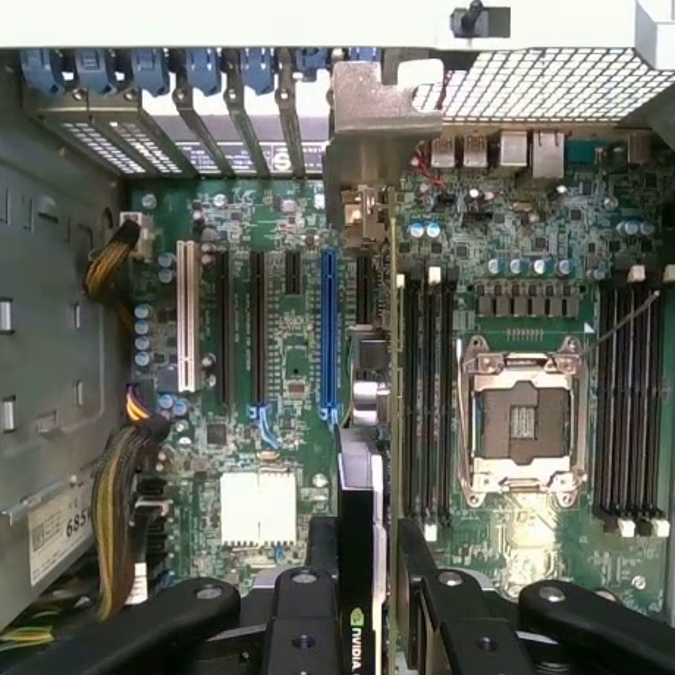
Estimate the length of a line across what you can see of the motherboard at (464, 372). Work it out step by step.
Real size ≈ 31.6 cm
Opposite edges: (134, 363), (672, 378)
Size in pixels = √((672 − 134)² + (378 − 363)²) = 538 px
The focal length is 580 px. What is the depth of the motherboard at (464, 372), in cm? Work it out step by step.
Distance = focal length × real size ÷ size in pixels = 580 × 31.6 ÷ 538 = 34.1 cm
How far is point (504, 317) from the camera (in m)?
0.34
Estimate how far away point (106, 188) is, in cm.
31.6
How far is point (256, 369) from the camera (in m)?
0.34
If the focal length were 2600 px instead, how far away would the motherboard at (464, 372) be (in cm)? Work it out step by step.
Distance = focal length × real size ÷ size in pixels = 2600 × 31.6 ÷ 538 = 152.7 cm
